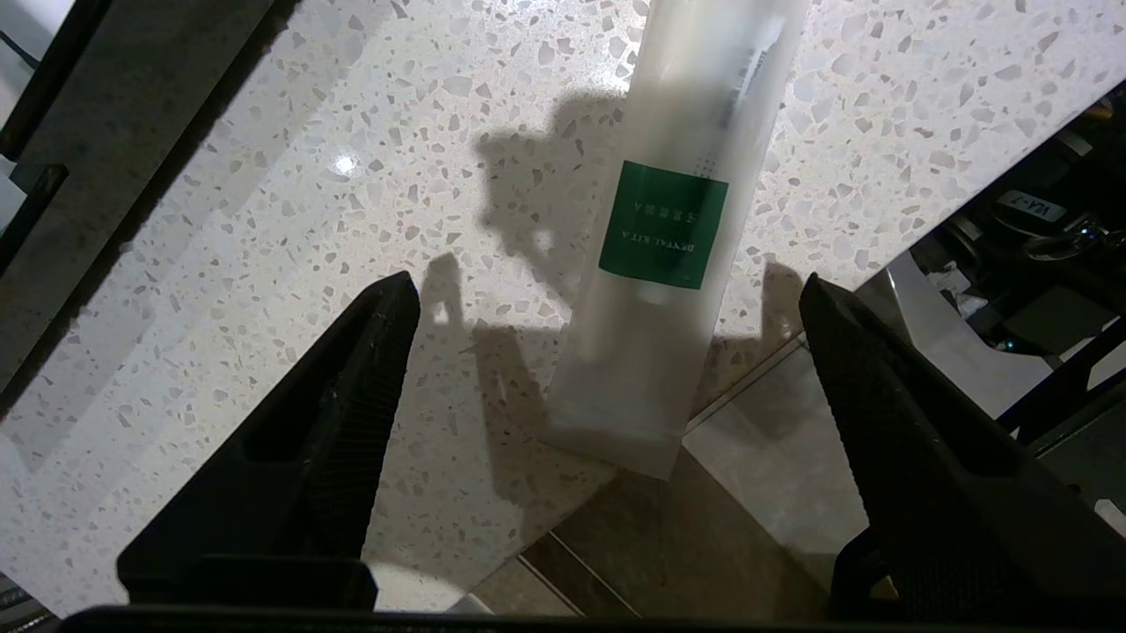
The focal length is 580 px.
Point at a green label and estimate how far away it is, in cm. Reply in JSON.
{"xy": [666, 212], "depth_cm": 14.5}
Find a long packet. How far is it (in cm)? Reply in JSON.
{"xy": [717, 42], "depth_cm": 14.0}
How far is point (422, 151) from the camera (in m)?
0.162
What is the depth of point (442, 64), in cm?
15.5
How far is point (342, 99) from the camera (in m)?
0.160
